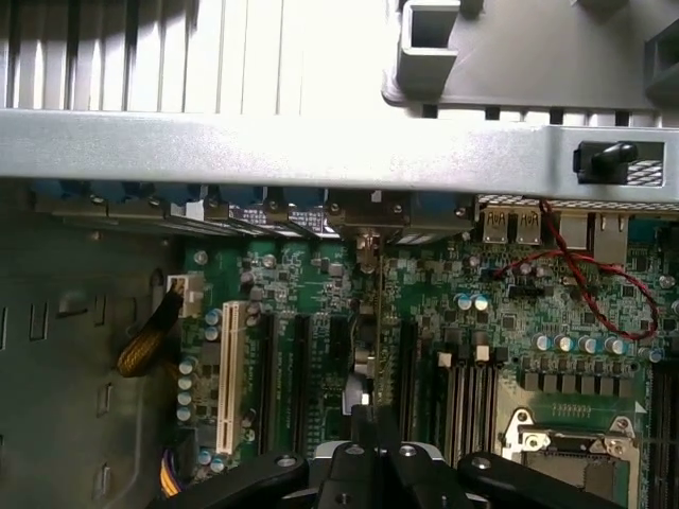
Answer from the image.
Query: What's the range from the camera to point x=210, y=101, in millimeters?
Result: 272 mm, roughly.
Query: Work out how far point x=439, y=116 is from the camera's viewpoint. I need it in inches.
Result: I'd estimate 10.4 in.
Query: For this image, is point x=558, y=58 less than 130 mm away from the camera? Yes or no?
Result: No
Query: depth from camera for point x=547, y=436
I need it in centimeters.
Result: About 23.7 cm.
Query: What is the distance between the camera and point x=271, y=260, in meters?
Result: About 0.250 m.
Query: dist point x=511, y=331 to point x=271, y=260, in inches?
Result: It comes to 5.8 in.
